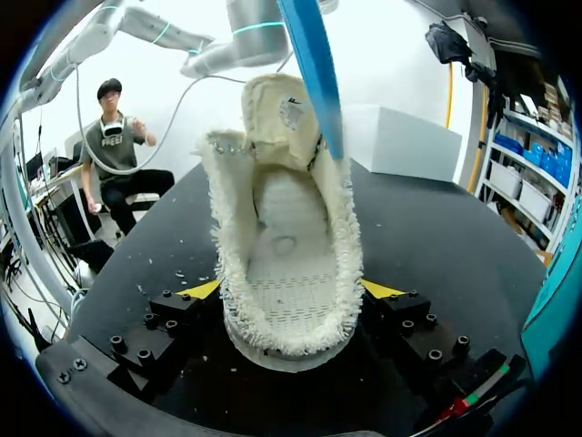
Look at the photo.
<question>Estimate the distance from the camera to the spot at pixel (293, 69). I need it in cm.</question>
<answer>~115.8 cm</answer>
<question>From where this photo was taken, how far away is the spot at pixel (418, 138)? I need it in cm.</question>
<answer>~33.6 cm</answer>
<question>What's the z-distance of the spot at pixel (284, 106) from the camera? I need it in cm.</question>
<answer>~16.0 cm</answer>
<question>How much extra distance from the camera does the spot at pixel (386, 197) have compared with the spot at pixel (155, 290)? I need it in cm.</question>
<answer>~16.0 cm</answer>
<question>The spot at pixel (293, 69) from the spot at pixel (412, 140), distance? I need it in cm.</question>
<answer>~128.2 cm</answer>
